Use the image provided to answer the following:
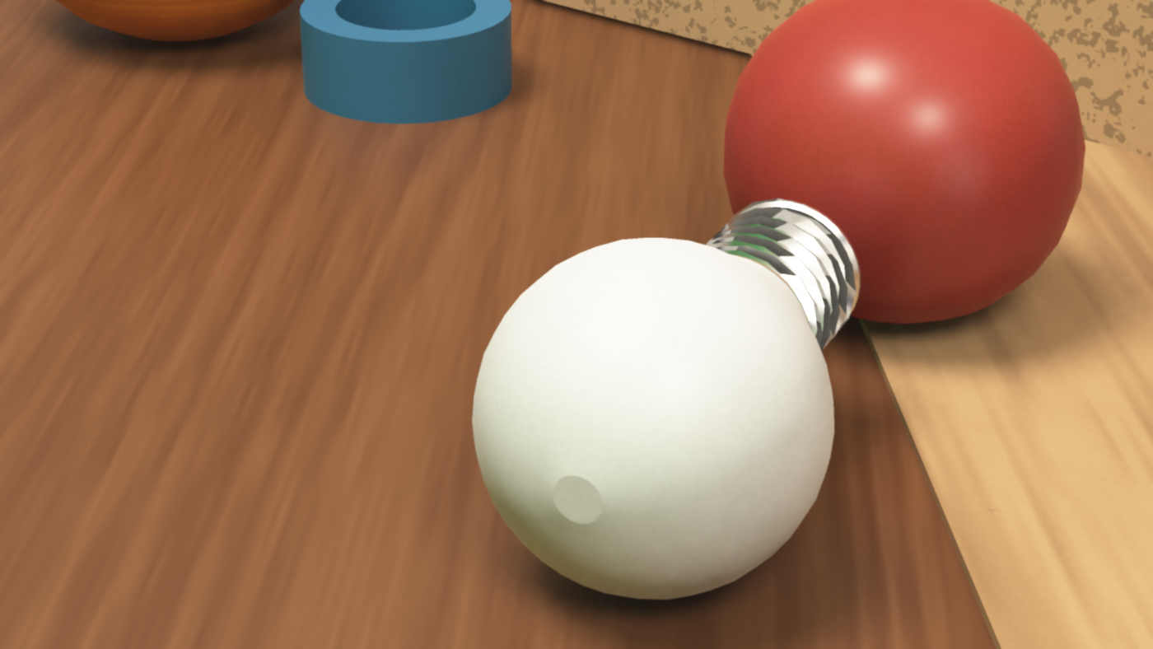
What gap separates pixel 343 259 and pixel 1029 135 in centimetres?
13.6

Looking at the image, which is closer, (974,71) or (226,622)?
(226,622)

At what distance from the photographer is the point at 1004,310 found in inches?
16.82

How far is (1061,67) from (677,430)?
0.13 meters

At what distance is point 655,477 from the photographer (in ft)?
1.03

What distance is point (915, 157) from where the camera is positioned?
15.20 inches

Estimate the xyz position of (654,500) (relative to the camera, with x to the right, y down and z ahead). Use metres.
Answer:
(0.010, 0.024, 0.314)

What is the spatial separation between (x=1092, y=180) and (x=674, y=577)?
0.20m

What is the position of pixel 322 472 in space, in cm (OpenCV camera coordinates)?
(-4.1, 2.4, 37.6)

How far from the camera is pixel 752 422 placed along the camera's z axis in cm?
31.5

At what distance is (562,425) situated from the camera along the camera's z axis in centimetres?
31.5

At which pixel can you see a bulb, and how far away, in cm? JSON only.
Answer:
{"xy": [668, 402], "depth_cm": 31.2}

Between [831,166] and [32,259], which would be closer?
[831,166]

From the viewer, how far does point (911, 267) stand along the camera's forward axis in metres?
0.39

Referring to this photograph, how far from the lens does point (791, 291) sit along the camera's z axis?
0.36 m

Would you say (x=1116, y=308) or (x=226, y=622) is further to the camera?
(x=1116, y=308)

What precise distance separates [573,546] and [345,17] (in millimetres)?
244

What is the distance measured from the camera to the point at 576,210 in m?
0.47
